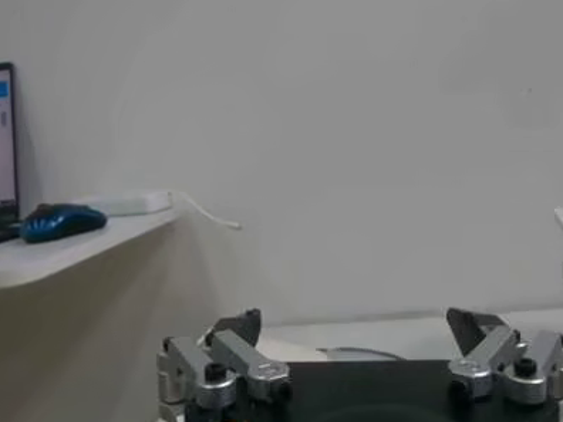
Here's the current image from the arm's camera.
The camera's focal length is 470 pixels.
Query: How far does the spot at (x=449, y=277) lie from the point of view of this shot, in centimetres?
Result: 68.3 cm.
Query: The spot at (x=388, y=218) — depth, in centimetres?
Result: 68.3 cm.
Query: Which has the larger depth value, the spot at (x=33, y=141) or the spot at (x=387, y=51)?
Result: The spot at (x=33, y=141).
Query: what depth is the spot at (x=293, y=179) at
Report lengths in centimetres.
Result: 69.8 cm.
